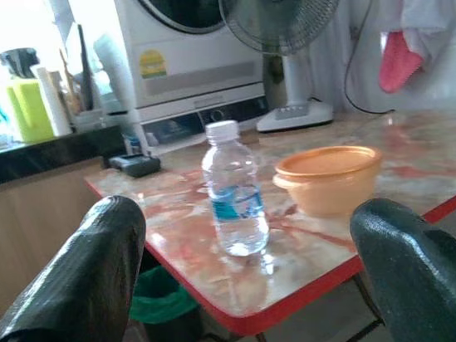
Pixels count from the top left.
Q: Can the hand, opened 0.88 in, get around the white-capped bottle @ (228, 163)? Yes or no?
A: No
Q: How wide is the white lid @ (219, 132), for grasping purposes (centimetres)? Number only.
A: 2.1
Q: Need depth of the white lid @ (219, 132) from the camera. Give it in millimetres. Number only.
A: 336
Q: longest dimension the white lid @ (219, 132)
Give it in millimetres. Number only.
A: 34
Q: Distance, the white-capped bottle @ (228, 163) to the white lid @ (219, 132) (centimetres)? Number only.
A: 3.3
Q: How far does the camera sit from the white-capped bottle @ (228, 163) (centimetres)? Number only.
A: 33.8
